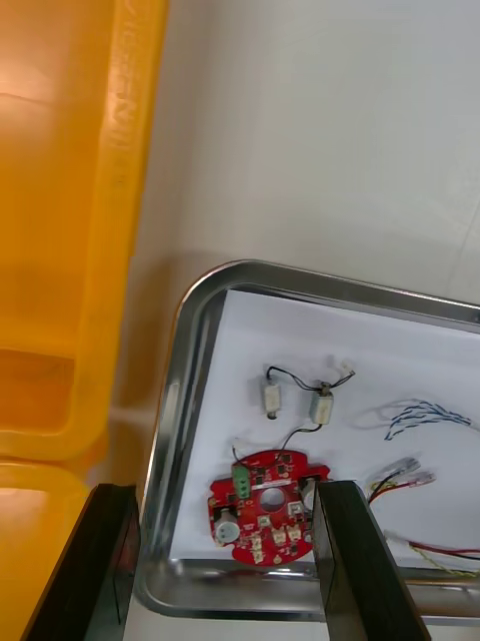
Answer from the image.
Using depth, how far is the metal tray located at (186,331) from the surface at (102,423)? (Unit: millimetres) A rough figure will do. 61
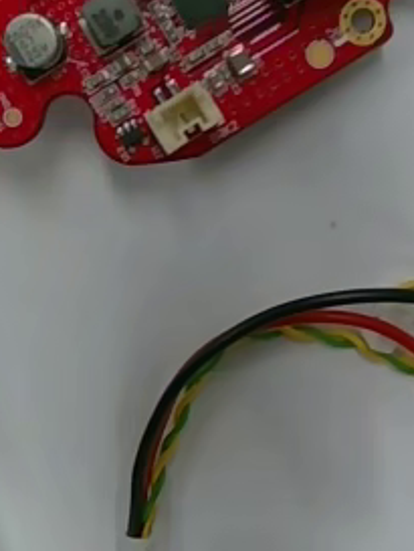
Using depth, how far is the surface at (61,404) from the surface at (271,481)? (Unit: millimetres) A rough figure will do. 34
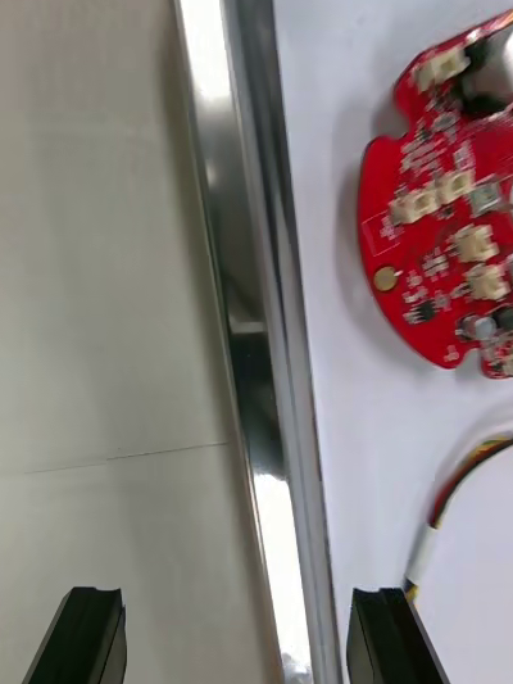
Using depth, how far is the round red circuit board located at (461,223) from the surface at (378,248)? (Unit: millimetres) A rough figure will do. 23
